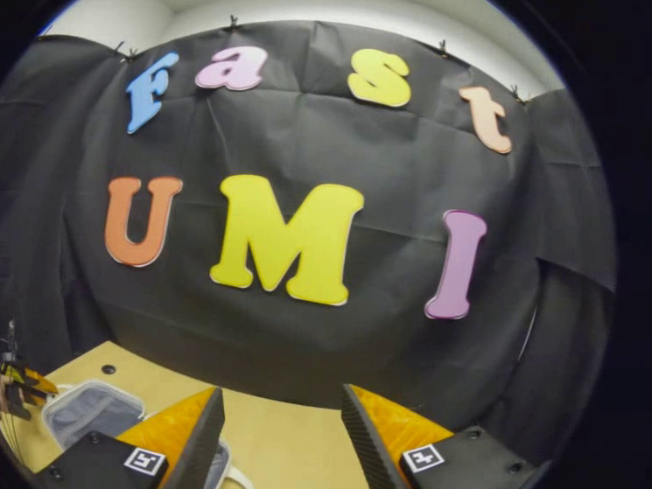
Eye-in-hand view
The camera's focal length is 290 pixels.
The 3D distance between pixel (169, 301) and pixel (85, 440) comes to 0.78 m.
The distance from the camera to pixel (169, 301) is 0.72 m.
Going straight from pixel (346, 458) to pixel (450, 254) covers 0.62 m.
From the lens, pixel (450, 254) is about 0.69 m away.
When pixel (85, 440) and pixel (273, 468) are compared by camera distance, the farther is pixel (273, 468).
Out of pixel (245, 487) and pixel (164, 471), the one further from the camera is pixel (245, 487).
The distance between the camera and pixel (346, 458) comes out to 0.50 m.
The segment joining pixel (273, 468) and pixel (164, 471) has a length of 0.61 m.
